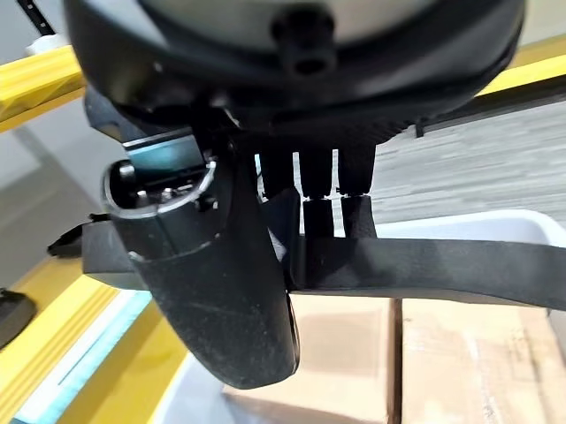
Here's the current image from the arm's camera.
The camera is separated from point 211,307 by 8 centimeters.
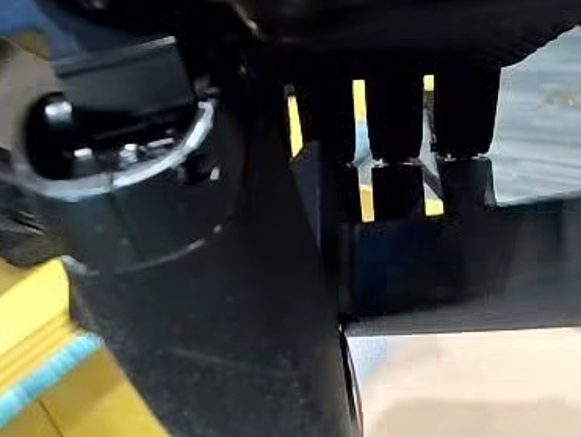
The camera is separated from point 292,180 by 8 centimeters.
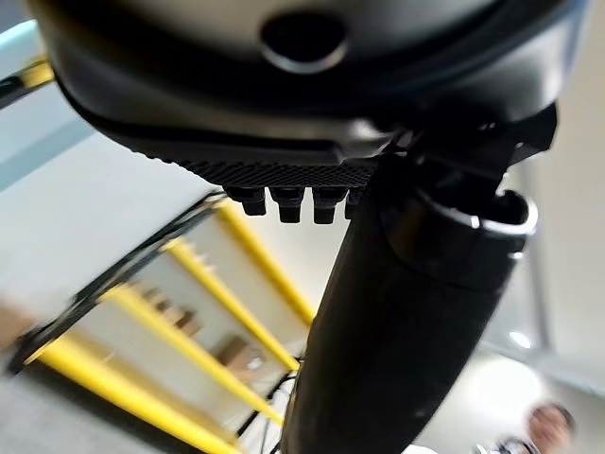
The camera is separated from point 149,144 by 7 centimeters.
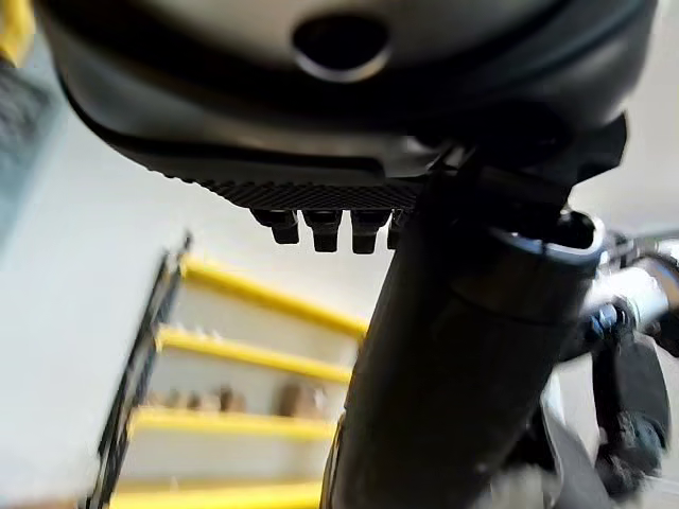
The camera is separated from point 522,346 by 9 centimeters.
